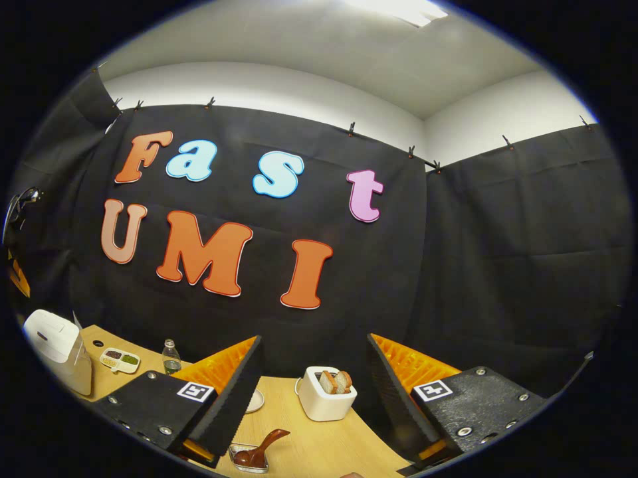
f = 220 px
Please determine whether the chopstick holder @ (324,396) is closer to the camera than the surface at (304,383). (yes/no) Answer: Yes.
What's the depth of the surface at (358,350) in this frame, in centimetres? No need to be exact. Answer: About 83 centimetres.
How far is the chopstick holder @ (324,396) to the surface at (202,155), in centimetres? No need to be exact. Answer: About 110 centimetres.
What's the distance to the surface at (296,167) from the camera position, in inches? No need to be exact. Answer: About 34 inches.
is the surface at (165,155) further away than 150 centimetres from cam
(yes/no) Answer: No.
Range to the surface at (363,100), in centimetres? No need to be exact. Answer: About 156 centimetres.
